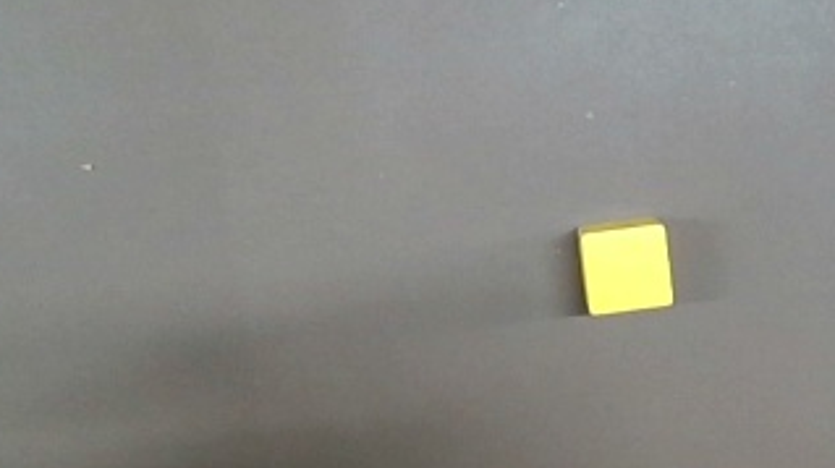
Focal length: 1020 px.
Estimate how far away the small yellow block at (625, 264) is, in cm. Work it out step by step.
Real size ≈ 5.2 cm
Edges: (621, 224), (631, 310)
Size in the image = √((631 − 621)² + (310 − 224)²) = 87 px
Distance from the camera = focal length × real size ÷ size in the image = 1020 × 5.2 ÷ 87 = 61.0 cm
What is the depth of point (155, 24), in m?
0.61
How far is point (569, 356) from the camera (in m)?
0.66
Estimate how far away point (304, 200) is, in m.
0.64
